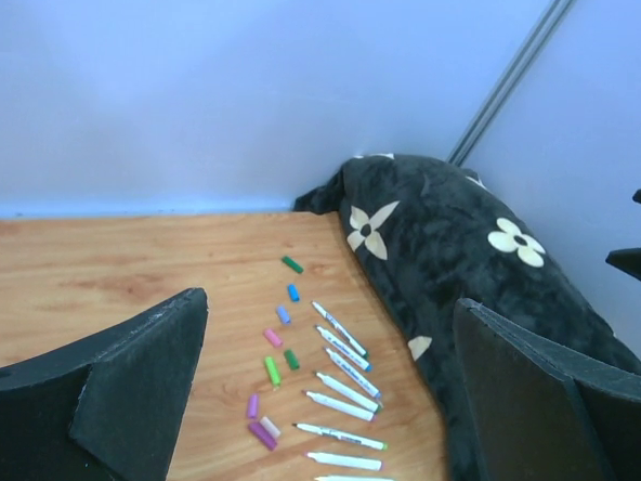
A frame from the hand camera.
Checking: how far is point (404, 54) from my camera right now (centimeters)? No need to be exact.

74 cm

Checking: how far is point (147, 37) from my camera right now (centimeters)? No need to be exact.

56 cm

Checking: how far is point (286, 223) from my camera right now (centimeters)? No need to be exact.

84 cm

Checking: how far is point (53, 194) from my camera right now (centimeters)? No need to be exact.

65 cm

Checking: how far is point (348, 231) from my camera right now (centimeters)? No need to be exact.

84 cm

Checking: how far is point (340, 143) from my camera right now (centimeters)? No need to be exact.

83 cm

